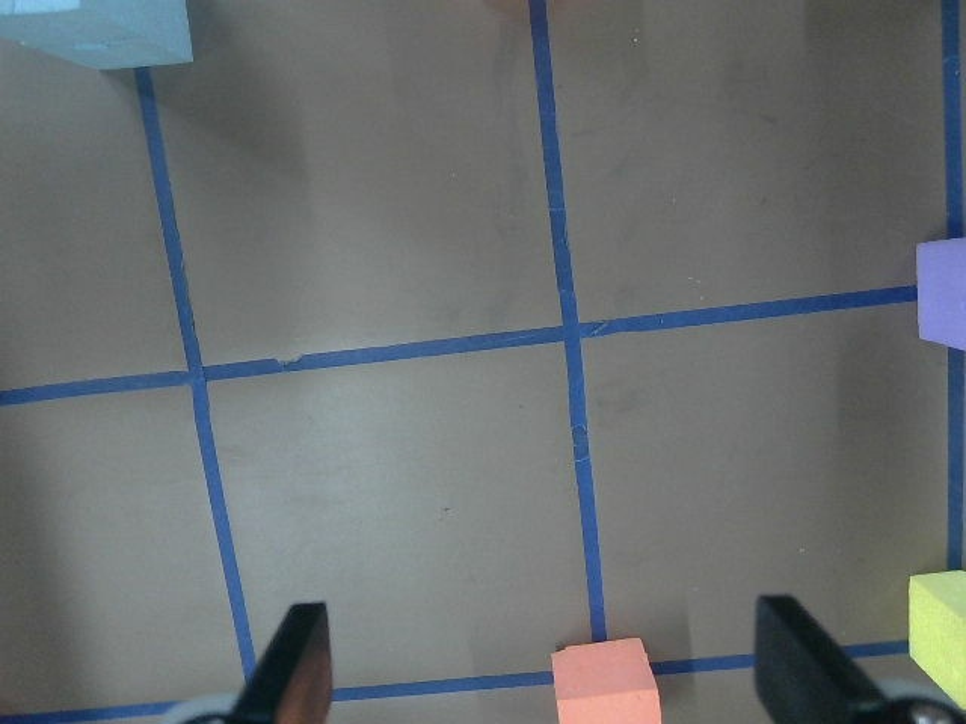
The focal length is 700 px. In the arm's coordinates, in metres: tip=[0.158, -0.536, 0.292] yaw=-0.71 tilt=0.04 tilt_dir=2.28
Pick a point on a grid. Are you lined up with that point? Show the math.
Grid: at (571, 331)
Spot straight below the gripper: (525, 403)
Gap right in the picture ≈ 0.030 m
Gap up in the picture ≈ 0.047 m
Picture right, in the arm's axes = (cos(yaw), sin(yaw)) = (cos(-0.71), sin(-0.71)) = (0.758, -0.652)
Picture up, in the arm's axes = (-sin(yaw), cos(yaw)) = (0.652, 0.758)
Move = gap right · picture right + gap up · picture up = 0.030 · (0.758, -0.652) + 0.047 · (0.652, 0.758) = (0.053, 0.016) m
Target = tip + move = (0.158, -0.536) + (0.053, 0.016) = (0.211, -0.520) m
Distance to move = √(0.053² + 0.016²) = 0.055 m
Lined up (within 0.02 m)? 0.055 ≥ 0.02, so no
